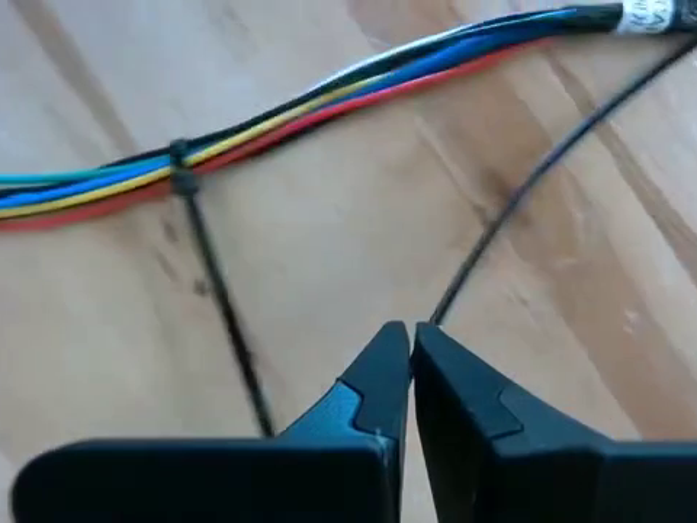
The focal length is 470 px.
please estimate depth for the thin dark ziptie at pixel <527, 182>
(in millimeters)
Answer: Its depth is about 153 mm.
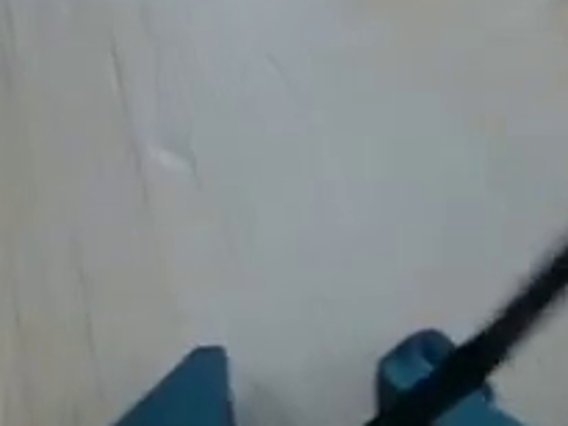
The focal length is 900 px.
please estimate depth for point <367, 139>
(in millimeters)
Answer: Its depth is about 118 mm.
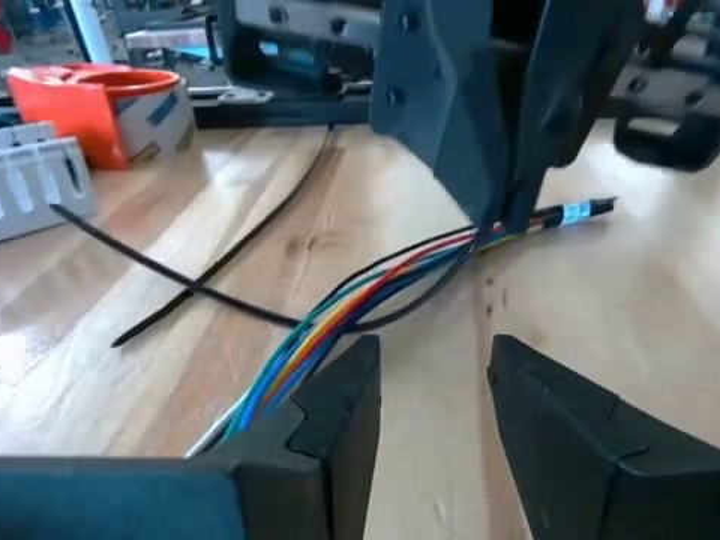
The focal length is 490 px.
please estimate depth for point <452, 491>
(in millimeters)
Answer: Its depth is about 135 mm.
